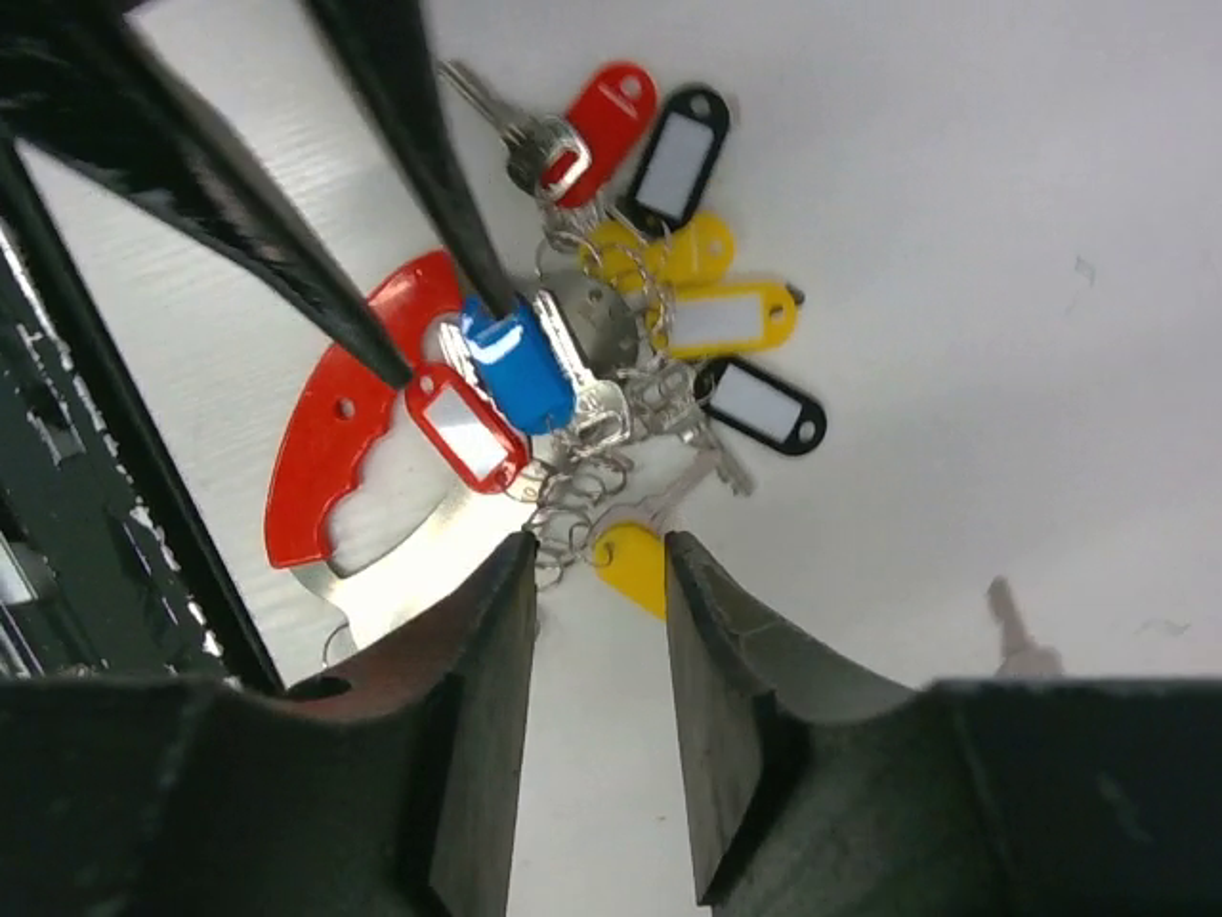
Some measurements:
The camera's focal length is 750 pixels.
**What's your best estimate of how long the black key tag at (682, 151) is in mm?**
48

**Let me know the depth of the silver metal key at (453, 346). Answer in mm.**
239

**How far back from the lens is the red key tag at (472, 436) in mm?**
242

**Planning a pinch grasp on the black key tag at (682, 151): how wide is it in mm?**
20

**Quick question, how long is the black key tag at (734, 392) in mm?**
48

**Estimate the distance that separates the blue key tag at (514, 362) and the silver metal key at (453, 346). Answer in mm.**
22

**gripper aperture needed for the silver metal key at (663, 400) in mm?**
20

